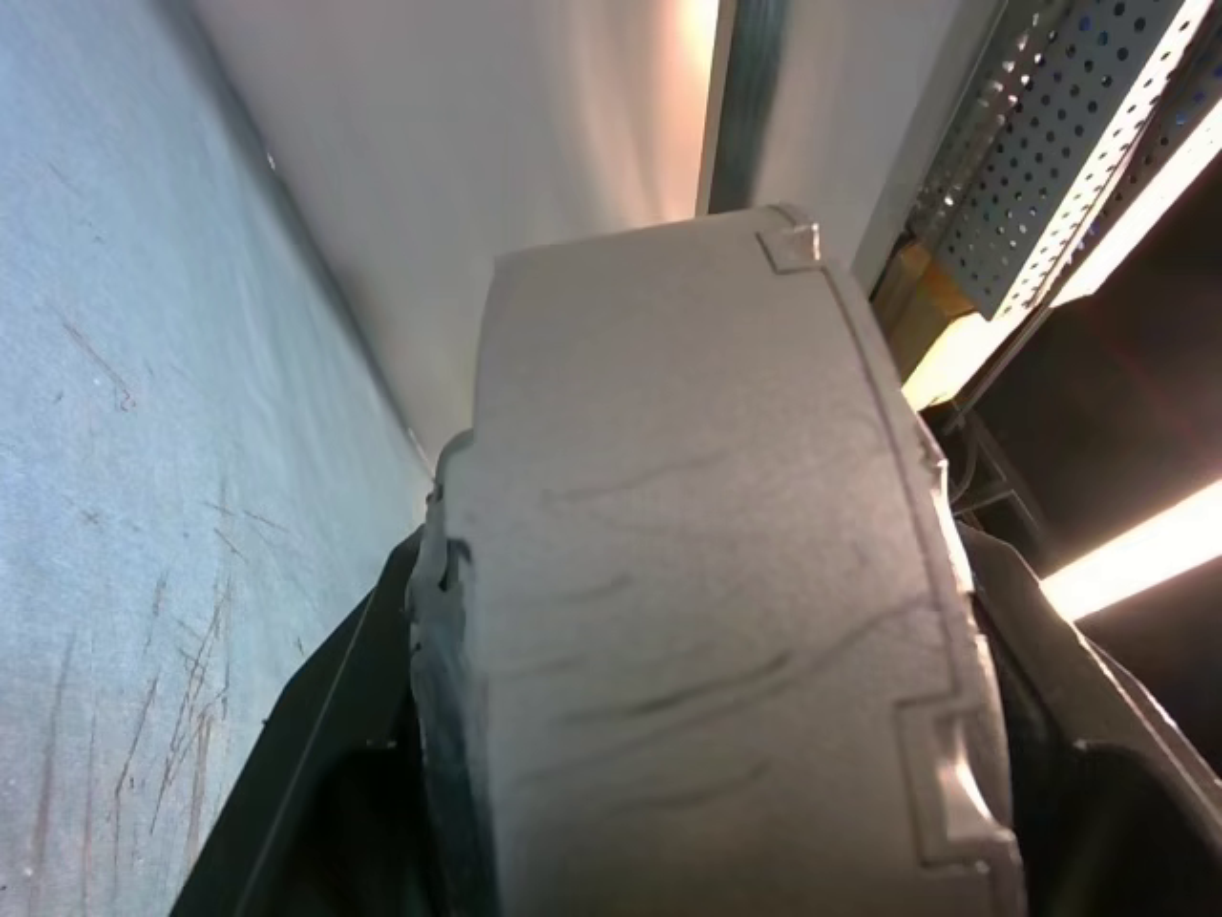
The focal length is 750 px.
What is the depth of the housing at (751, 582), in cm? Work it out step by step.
Physical size ≈ 4.9 cm
Endpoints: (410, 634), (964, 550)
Size in pixels = sqrt((964 - 410)^2 + (634 - 550)^2) = 560 px
Distance = focal length * physical size / size in pixels = 750 * 4.9 / 560 = 6.6 cm
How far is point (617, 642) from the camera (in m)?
0.060
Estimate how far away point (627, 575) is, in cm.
6.2
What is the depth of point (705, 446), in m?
0.065
